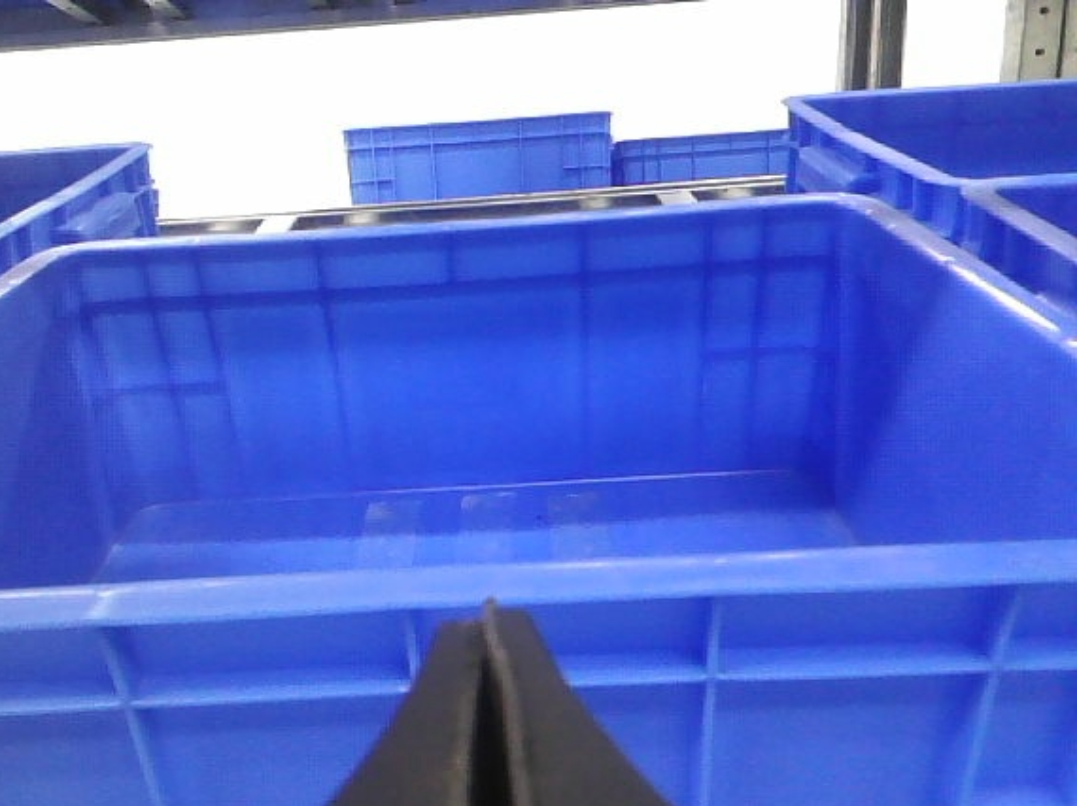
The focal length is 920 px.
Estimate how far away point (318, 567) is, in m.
0.48
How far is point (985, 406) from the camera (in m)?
0.34
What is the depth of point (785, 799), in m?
0.23
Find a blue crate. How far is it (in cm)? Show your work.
Pixel: (537, 151)
Edges: (350, 167), (608, 149)
Size in pixels = √((608 − 350)² + (167 − 149)²) = 259 px
True size ≈ 40.0 cm
Depth = focal length × true size ÷ size in pixels = 920 × 40.0 ÷ 259 = 142.1 cm
